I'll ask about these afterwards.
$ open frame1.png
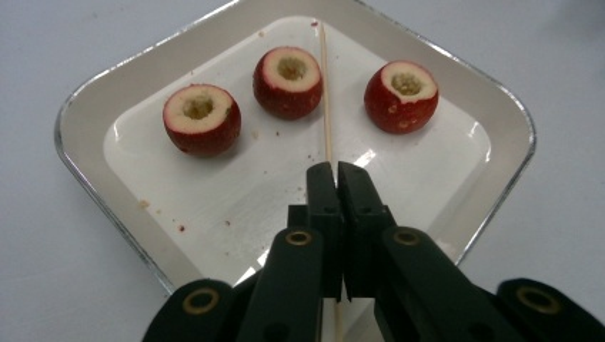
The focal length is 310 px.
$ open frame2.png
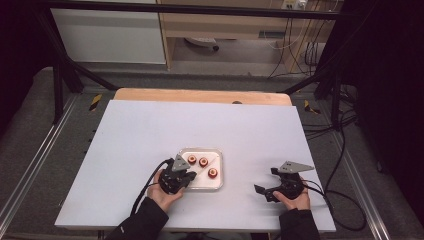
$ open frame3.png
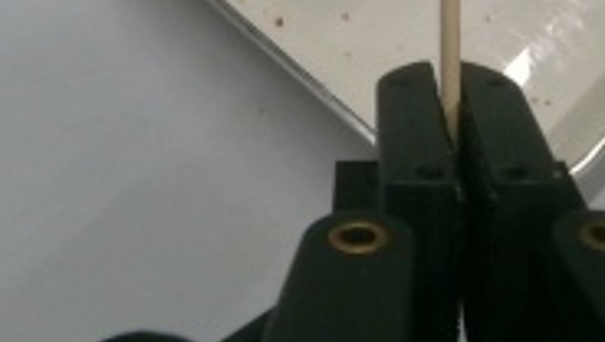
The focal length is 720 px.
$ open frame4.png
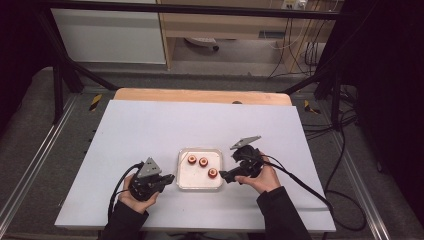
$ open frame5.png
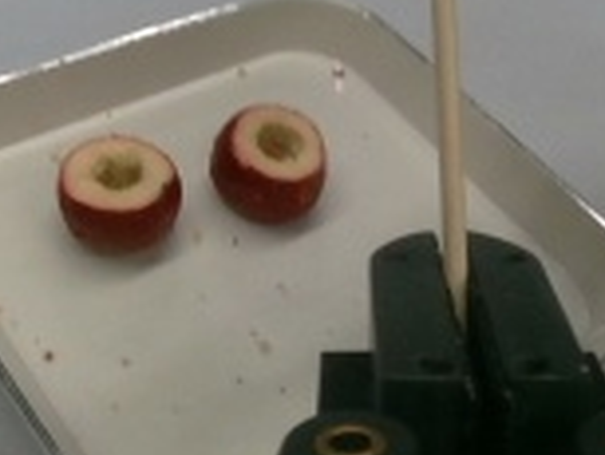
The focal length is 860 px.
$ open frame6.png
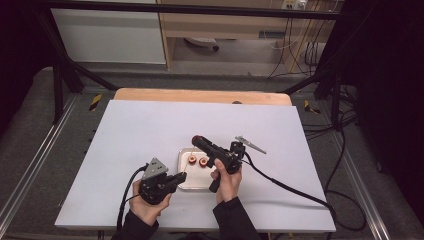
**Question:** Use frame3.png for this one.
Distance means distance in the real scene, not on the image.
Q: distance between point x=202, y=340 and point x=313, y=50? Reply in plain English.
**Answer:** As the crow flies, point x=202, y=340 to point x=313, y=50 is 2.8 inches.

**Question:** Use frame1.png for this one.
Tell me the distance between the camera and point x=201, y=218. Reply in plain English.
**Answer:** Measured from the camera, point x=201, y=218 is 4.6 inches away.

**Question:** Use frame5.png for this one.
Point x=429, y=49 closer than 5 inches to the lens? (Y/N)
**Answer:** N

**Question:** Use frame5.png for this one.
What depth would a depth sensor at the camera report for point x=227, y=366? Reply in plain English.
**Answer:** From where the picture was taken, point x=227, y=366 is about 7.9 inches away.

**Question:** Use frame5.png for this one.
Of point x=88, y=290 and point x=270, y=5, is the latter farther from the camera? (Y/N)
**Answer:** Y

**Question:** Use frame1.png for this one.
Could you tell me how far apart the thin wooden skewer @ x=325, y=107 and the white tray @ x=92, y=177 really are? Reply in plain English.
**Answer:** The actual distance between the thin wooden skewer @ x=325, y=107 and the white tray @ x=92, y=177 is close to 3.9 inches.

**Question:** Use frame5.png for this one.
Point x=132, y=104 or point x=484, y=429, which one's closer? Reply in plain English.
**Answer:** Point x=484, y=429 and point x=132, y=104 differ in depth, and the closer of them is point x=484, y=429.

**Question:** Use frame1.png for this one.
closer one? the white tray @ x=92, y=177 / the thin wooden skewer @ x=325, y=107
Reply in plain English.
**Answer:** Of the white tray @ x=92, y=177 and the thin wooden skewer @ x=325, y=107, the lower depth value goes to the white tray.

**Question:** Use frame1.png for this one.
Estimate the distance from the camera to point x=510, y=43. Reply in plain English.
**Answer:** The distance between the lens and point x=510, y=43 is 7.1 inches.

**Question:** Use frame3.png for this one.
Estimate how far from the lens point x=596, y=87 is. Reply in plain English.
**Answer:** Looking through the camera, point x=596, y=87 is about 6.6 inches away.

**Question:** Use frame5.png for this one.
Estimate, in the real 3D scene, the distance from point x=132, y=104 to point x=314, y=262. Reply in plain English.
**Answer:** The straight-line distance between point x=132, y=104 and point x=314, y=262 is 2.9 inches.

